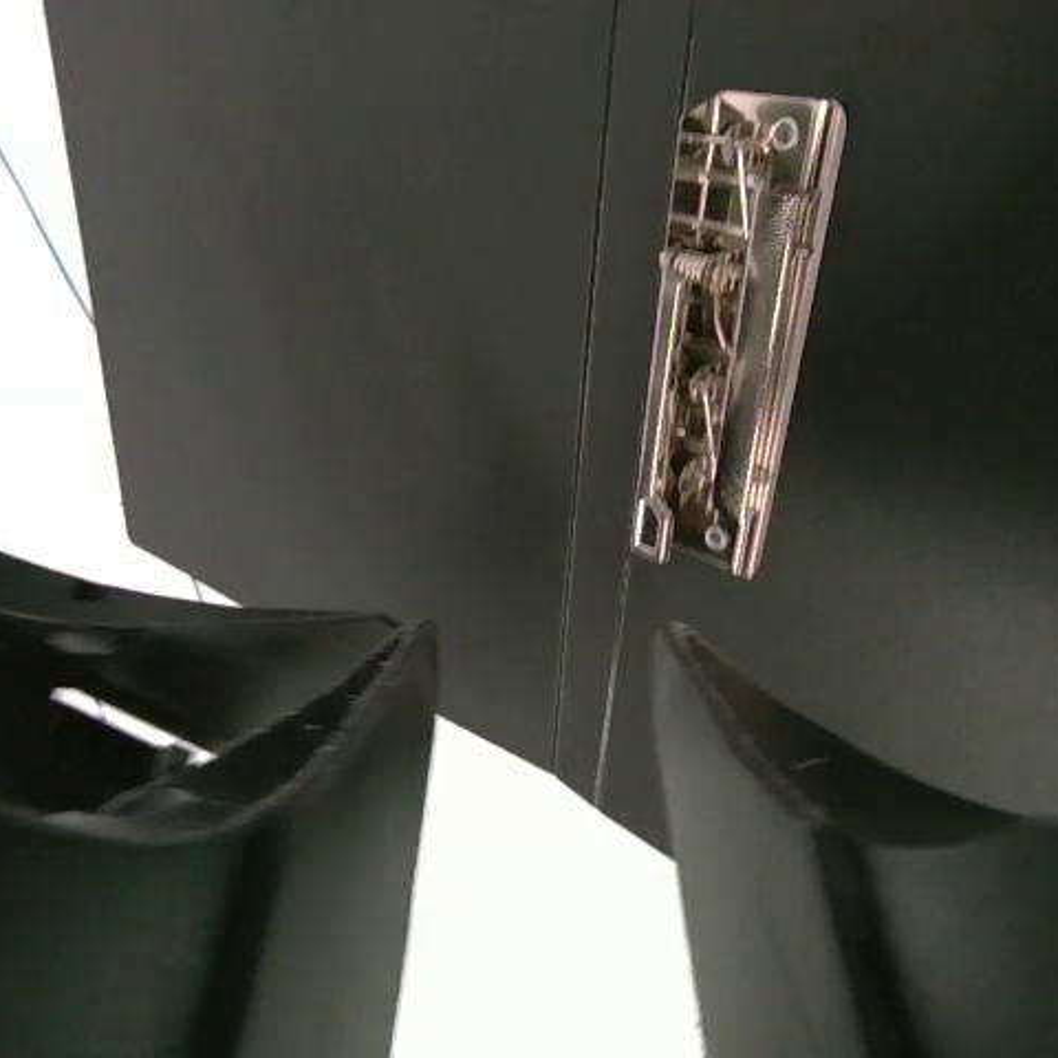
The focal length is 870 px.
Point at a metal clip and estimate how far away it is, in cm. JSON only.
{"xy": [737, 331], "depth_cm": 18.2}
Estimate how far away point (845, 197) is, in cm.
15.8
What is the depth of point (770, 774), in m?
0.080
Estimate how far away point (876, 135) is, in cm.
15.1
